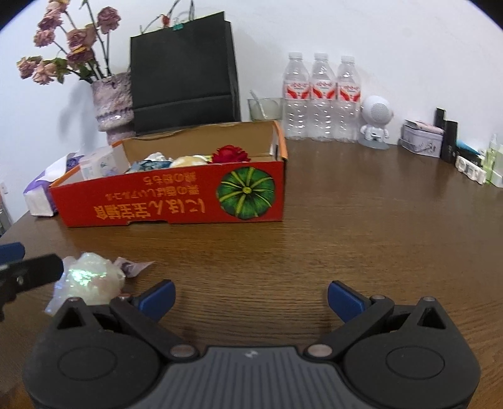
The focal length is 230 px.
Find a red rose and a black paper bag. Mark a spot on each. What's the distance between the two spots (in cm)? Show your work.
Red rose: pixel (228, 154), depth ~ 29.9 cm
Black paper bag: pixel (184, 74), depth ~ 41.8 cm
Offset across the image ~ 26.5 cm
Depth offset = 41.8 - 29.9 = 11.9 cm
Total distance = sqrt(offset across the image**2 + depth offset**2) = sqrt(26.5**2 + 11.9**2) = 29.0 cm
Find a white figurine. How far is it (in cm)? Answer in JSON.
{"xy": [378, 114], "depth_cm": 44.5}
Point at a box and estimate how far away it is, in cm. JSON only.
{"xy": [421, 142], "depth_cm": 44.9}
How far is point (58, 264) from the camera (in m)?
0.11
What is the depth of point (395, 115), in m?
0.49
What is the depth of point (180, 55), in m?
0.40
